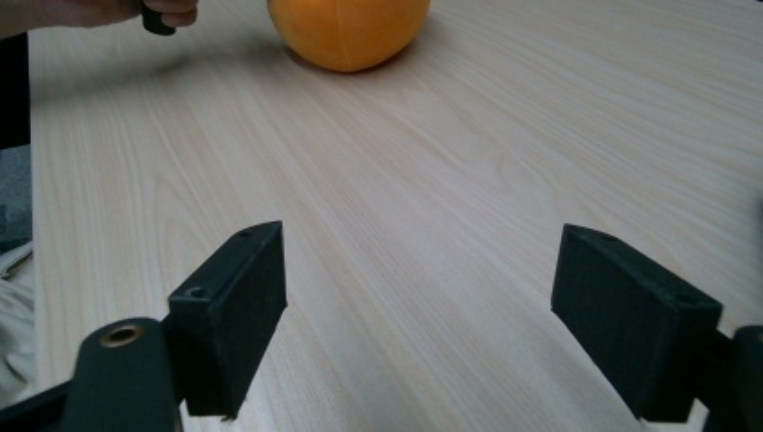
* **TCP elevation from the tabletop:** 6.6 centimeters.
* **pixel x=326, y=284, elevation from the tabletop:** 0.0 centimeters.
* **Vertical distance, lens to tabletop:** 15.4 centimeters.
